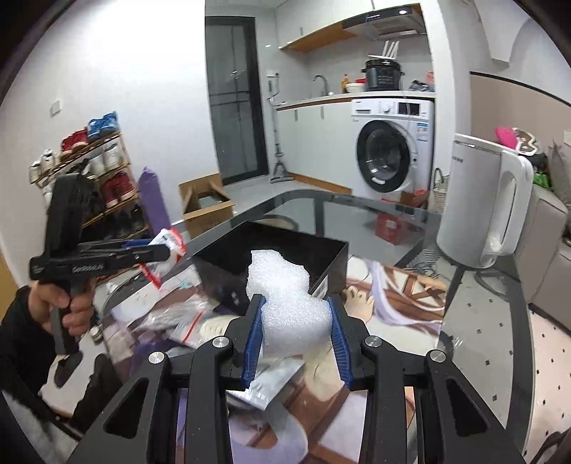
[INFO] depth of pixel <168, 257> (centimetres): 21.3
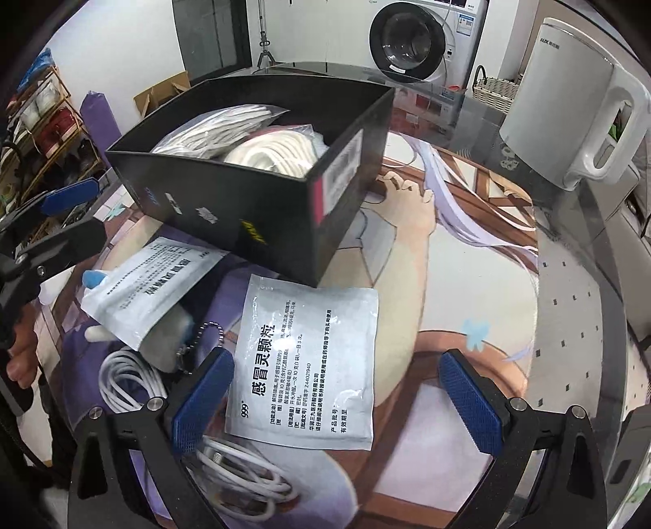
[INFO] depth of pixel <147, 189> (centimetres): 12.1
